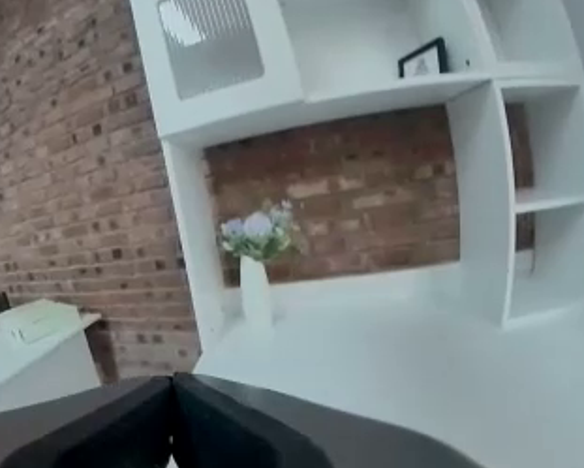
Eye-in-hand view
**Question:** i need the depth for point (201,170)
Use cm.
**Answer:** 75.6 centimetres.

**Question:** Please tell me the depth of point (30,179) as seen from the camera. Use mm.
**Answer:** Roughly 809 millimetres.

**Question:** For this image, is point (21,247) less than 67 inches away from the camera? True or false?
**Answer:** true

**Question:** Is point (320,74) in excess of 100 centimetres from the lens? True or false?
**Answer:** false

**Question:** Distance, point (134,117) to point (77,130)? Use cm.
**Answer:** About 25.0 centimetres apart.

